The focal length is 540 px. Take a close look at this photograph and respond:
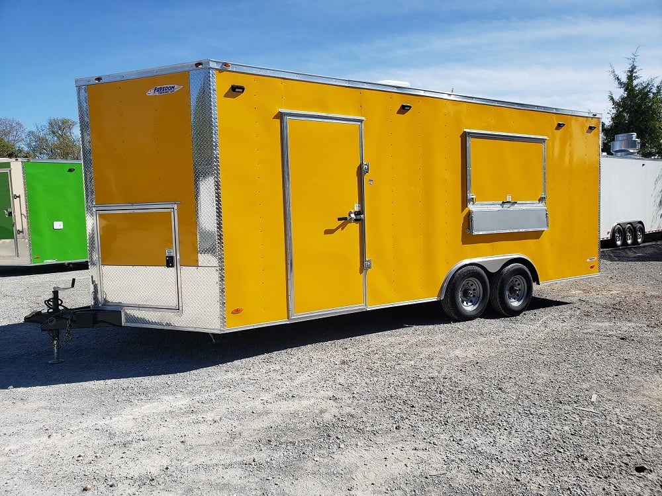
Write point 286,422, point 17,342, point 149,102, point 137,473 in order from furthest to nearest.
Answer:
point 17,342 > point 149,102 > point 286,422 > point 137,473

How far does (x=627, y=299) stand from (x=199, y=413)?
7495mm

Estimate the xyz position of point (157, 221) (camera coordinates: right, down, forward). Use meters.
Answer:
(-1.80, -0.28, 5.62)

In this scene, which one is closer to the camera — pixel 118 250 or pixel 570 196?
pixel 118 250

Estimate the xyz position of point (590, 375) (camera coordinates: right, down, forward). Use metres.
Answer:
(2.46, 1.22, 5.15)

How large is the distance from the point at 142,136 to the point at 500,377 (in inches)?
170

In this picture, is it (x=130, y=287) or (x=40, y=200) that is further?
(x=40, y=200)

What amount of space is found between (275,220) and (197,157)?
1.03 meters

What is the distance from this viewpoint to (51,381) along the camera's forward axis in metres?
5.32

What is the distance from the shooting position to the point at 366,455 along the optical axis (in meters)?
3.61

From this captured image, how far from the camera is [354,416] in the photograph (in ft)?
14.0

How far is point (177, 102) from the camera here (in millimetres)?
5469

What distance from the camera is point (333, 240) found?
616 centimetres

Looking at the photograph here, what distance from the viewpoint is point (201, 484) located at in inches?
130

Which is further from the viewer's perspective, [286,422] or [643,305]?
[643,305]

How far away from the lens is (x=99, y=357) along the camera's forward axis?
6141 millimetres

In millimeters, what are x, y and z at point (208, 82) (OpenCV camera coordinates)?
(-1201, -1630, 5332)

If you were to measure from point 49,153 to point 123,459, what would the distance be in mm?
42428

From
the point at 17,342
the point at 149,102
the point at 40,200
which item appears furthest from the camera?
the point at 40,200

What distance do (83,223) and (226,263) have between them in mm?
10335

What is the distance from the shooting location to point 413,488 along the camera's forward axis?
3211 millimetres

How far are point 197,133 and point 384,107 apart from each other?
7.75ft

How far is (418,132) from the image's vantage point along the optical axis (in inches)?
271
